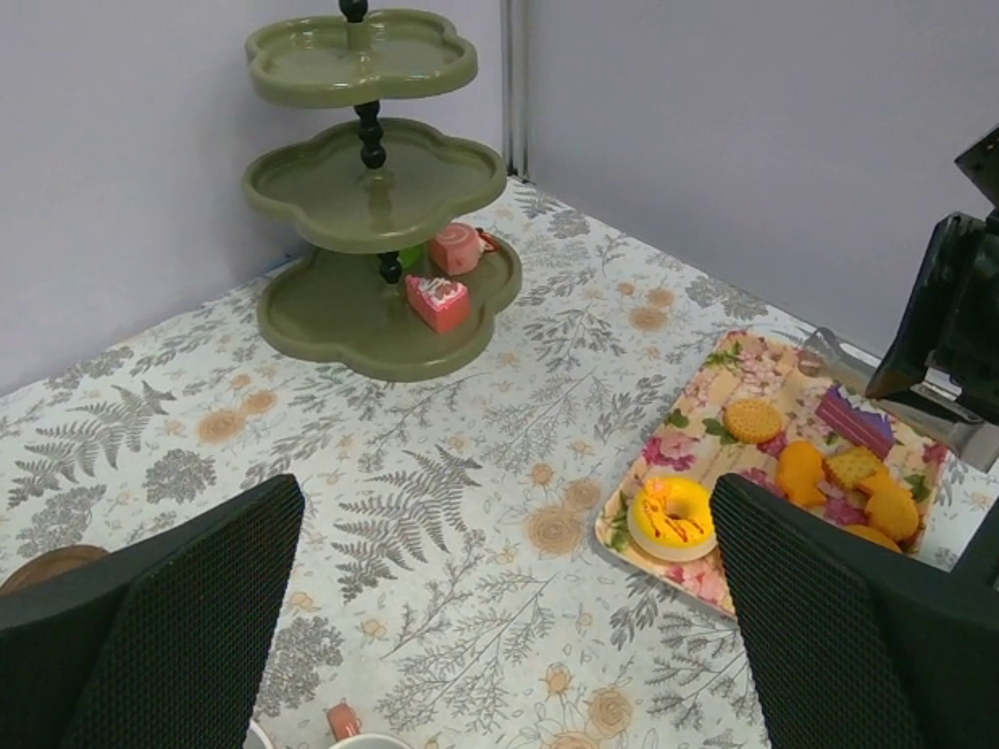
> As seen in the frame, should the floral tray at pixel (694, 451) be carried up or down to reach the red-and-white cake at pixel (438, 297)?
Up.
> Tell me whether the olive-green stand at pixel (372, 184) is left or right of the floral tray at pixel (694, 451) in the image.
Left.
> For the floral tray at pixel (694, 451), the stationary target, which direction must the red-and-white cake be moved horizontally in the image?
Right.
